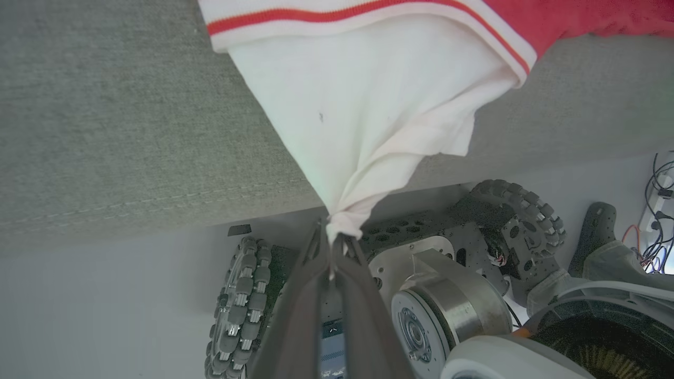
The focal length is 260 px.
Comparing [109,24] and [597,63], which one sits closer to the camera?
[109,24]

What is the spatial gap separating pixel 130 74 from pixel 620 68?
0.291m

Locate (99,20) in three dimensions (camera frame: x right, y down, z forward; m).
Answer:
(-0.094, -0.066, 0.098)

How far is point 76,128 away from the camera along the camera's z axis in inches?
4.36

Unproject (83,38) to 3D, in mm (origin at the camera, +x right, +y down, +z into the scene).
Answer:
(-102, -59, 99)

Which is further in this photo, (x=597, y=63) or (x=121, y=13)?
(x=597, y=63)

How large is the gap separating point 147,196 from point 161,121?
42 millimetres

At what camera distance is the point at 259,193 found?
5.87 inches

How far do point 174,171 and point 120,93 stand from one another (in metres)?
0.041

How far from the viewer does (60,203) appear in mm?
123

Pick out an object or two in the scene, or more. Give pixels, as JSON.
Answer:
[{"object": "white sleeve", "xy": [364, 116]}, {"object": "base wheels", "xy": [243, 294]}]

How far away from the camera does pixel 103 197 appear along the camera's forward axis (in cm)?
12.8

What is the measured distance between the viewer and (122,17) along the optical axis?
10.0cm

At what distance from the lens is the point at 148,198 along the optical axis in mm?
134

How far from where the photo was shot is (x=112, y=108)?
11.1 centimetres

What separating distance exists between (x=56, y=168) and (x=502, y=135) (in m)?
0.257

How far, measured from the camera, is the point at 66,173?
0.118 meters
